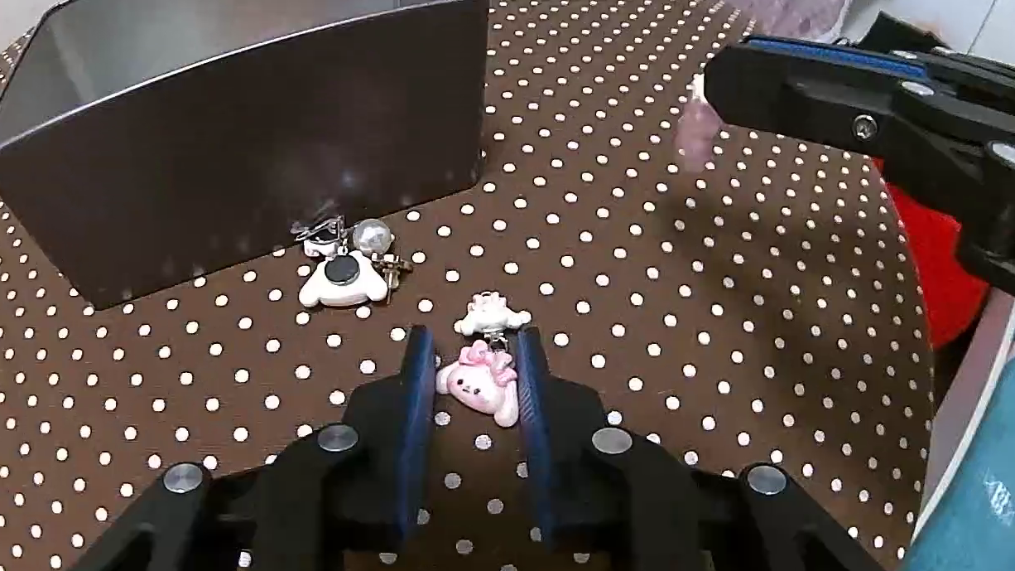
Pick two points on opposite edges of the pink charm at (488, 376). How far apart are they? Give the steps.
True size ≈ 1.6 cm
Edges: (471, 408), (502, 351)
Size in pixels = sqrt((502 - 471)^2 + (408 - 351)^2) = 65 px
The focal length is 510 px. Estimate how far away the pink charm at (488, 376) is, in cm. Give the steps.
Distance from the camera = focal length * true size / size in pixels = 510 * 1.6 / 65 = 12.6 cm
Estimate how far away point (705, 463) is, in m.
0.110
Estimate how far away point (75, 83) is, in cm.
14.9
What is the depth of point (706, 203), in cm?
16.7
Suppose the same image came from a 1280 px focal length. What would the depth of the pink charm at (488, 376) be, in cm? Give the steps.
Distance from the camera = focal length * true size / size in pixels = 1280 * 1.6 / 65 = 31.5 cm
